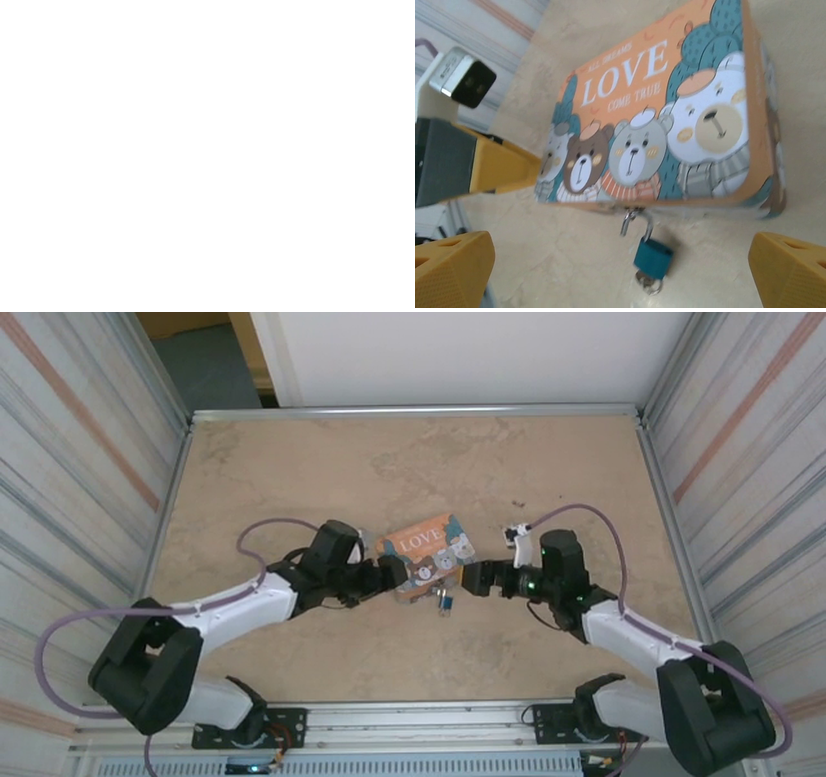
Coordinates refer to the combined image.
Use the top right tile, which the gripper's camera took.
<question>Robot, is the key at column 649, row 282 under 90 mm from your finger tips? True or false?</question>
<answer>false</answer>
